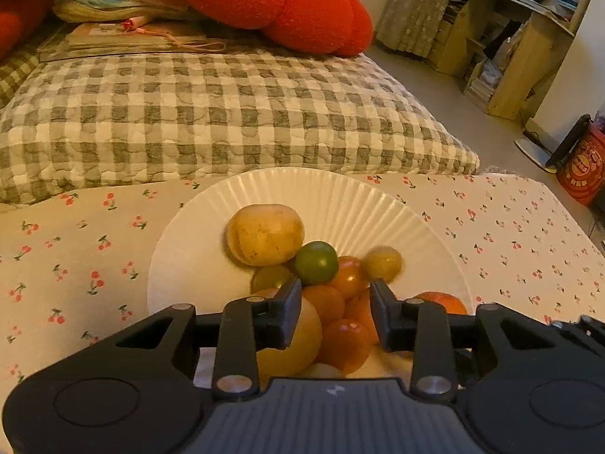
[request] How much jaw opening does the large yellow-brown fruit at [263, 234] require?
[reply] 49 millimeters.
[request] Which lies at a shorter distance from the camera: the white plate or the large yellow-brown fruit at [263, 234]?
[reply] The large yellow-brown fruit.
